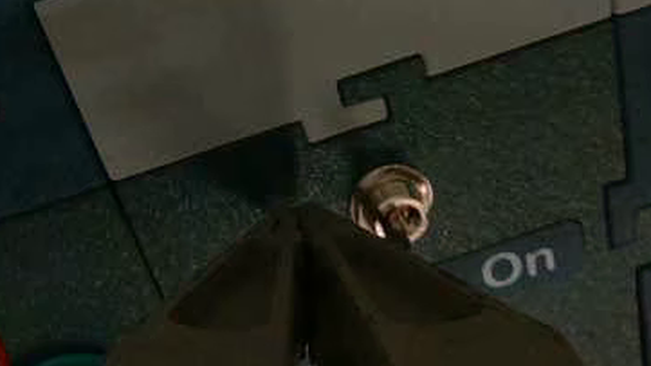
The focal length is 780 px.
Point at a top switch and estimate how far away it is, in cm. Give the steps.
Pixel: (394, 204)
Opposite edges: (354, 191), (429, 209)
Span in pixels = sqrt((429 - 354)^2 + (209 - 191)^2) = 77 px
Actual span ≈ 1.5 cm
Distance = focal length * actual span / span in pixels = 780 * 1.5 / 77 = 15.2 cm
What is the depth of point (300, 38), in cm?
13.9
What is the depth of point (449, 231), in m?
0.161
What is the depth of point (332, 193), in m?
0.153
